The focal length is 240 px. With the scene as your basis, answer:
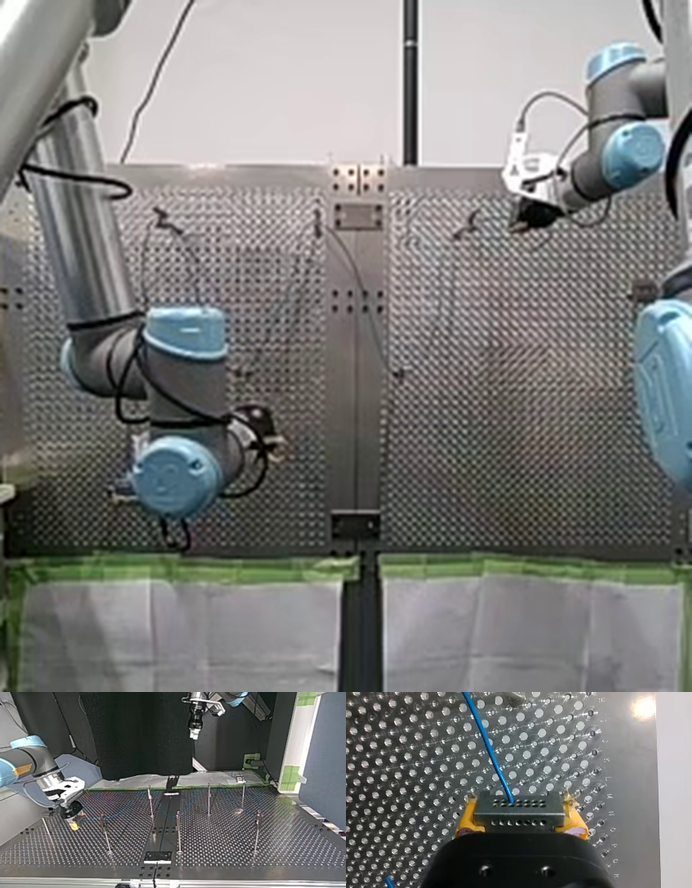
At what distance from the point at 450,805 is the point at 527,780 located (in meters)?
0.105

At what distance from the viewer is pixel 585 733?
28.5 centimetres

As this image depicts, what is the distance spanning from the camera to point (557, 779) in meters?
0.306

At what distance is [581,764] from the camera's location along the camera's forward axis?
0.296 metres

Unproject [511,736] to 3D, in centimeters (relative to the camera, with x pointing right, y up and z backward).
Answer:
(-1.1, 7.3, -29.9)

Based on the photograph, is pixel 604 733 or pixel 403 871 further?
pixel 403 871

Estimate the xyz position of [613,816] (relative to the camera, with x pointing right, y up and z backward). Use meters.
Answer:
(0.118, -0.025, -0.308)

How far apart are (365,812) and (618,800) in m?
0.331

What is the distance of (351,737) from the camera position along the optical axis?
30.1 cm

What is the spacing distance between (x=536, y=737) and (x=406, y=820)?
20.3cm

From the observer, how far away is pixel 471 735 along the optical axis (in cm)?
29.5

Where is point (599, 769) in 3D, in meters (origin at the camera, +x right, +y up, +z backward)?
(0.095, 0.033, -0.294)

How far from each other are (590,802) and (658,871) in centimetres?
13.0

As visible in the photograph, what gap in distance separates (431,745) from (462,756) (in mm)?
38

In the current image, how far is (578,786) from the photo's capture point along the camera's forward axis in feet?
0.998

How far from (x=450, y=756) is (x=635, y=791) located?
0.749 ft

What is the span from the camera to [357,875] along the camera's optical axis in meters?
0.363

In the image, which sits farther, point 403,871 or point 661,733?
point 403,871

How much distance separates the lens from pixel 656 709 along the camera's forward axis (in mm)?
275

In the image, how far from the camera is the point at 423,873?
35.2 cm
